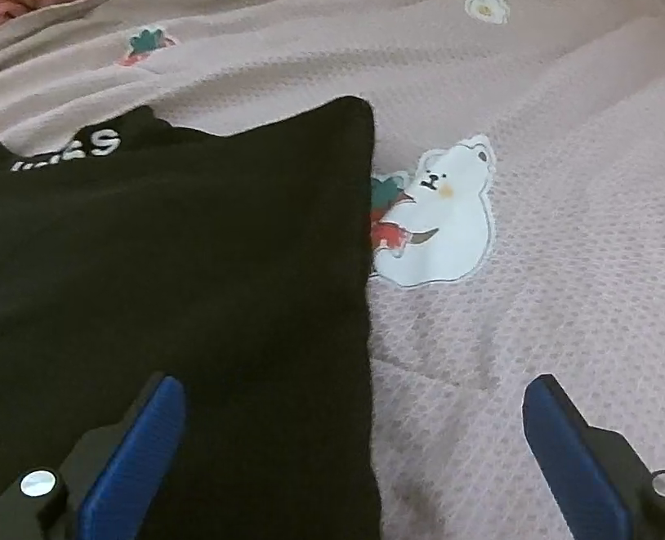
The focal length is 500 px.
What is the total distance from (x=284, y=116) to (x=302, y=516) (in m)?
0.218

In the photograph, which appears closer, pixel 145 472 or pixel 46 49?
pixel 145 472

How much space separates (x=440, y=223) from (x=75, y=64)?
14.56 inches

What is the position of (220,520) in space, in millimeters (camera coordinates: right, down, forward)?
(-34, 74, 132)

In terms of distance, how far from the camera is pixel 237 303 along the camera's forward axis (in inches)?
6.98

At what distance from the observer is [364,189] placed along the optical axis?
8.27 inches

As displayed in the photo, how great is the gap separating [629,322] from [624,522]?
118 mm

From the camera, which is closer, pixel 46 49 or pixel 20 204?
pixel 20 204

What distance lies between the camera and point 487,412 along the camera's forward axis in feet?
0.496

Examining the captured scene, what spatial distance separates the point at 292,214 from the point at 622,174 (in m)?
0.156

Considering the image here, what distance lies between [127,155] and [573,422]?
26.2 centimetres

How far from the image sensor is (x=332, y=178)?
214mm

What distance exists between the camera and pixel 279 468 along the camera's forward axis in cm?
14.1

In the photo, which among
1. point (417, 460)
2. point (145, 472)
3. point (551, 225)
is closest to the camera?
point (145, 472)

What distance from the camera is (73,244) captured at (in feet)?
0.689

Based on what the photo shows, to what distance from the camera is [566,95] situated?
247 millimetres

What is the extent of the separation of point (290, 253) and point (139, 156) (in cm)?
13.2

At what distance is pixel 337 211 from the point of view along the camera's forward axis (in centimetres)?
20.2

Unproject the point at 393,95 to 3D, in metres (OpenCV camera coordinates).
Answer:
(0.035, -0.100, 0.275)

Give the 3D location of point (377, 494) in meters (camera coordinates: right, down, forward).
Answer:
(0.013, 0.065, 0.135)

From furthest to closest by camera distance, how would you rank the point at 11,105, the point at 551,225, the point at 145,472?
the point at 11,105 → the point at 551,225 → the point at 145,472

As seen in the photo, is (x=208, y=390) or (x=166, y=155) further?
(x=166, y=155)

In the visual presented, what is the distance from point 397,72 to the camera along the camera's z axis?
288 millimetres
